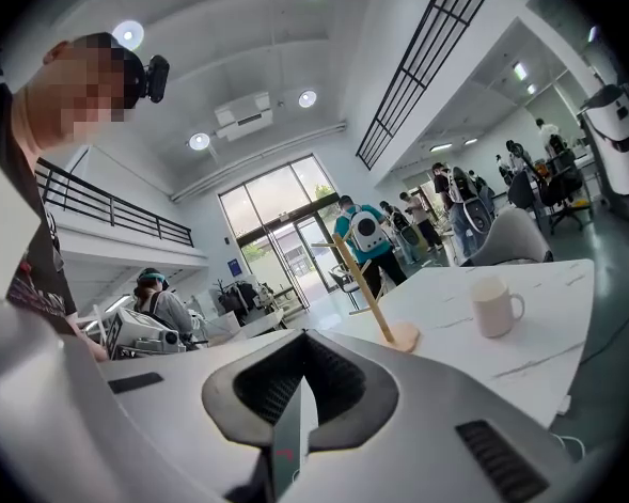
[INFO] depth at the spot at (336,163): 4.73 metres
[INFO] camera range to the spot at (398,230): 3.43 metres
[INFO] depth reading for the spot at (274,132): 4.19 metres
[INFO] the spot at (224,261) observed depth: 4.13 metres
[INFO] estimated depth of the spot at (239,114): 3.01 metres
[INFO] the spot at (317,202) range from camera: 4.81 metres
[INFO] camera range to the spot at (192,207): 4.15 metres
